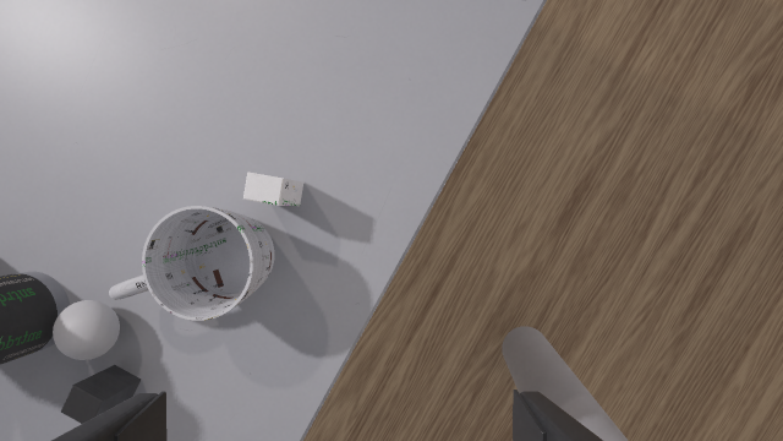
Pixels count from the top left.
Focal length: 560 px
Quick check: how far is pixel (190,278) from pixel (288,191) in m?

about 0.100 m

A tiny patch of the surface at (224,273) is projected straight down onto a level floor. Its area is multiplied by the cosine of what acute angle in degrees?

about 0 deg

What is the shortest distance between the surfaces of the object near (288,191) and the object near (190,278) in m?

about 0.012 m

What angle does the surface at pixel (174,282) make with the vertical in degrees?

about 5 deg

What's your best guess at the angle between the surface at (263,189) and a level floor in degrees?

about 0 deg

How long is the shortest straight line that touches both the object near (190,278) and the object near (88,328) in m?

about 0.024 m

